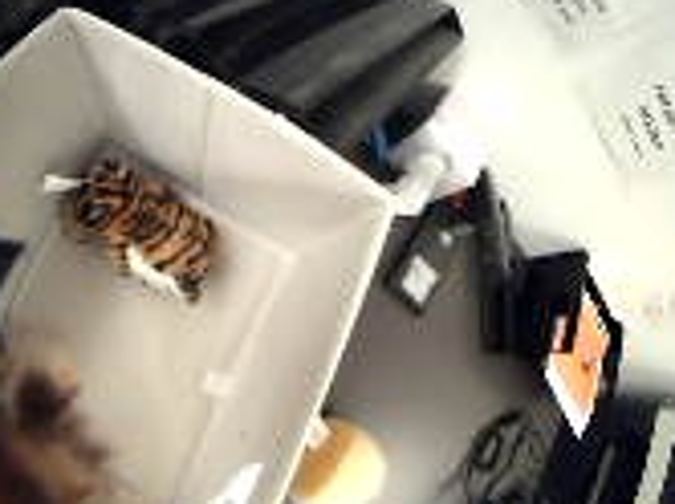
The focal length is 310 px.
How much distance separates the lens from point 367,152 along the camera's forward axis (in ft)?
1.42

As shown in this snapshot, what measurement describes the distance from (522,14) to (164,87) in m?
0.43

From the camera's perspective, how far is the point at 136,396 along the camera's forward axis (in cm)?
24.8

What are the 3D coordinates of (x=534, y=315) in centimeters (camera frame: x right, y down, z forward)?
(34.9, 11.3, 47.7)

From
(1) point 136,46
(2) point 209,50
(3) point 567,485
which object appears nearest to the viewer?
(1) point 136,46

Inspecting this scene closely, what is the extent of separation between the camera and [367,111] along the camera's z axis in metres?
0.28

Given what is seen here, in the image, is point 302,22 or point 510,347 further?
point 510,347

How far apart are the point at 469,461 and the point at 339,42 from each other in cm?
58.7

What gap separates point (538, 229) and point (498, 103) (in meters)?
0.25

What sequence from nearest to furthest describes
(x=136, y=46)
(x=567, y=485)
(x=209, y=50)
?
(x=136, y=46)
(x=209, y=50)
(x=567, y=485)

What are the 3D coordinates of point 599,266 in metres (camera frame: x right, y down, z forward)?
(0.494, 0.028, 0.461)

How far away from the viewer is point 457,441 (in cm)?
39.5

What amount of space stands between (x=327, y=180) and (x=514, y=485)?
0.60 meters

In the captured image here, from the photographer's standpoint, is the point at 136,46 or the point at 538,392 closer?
the point at 136,46

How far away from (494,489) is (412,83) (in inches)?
24.33

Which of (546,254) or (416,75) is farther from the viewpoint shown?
(546,254)

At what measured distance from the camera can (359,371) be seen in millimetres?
377

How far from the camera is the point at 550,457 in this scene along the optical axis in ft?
1.46

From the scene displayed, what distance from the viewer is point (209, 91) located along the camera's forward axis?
0.14 m

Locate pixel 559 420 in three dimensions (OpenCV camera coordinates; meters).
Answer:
(0.443, 0.342, 0.474)

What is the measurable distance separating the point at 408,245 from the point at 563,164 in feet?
0.94

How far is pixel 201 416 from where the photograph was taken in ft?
0.88

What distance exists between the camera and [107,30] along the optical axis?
108 mm
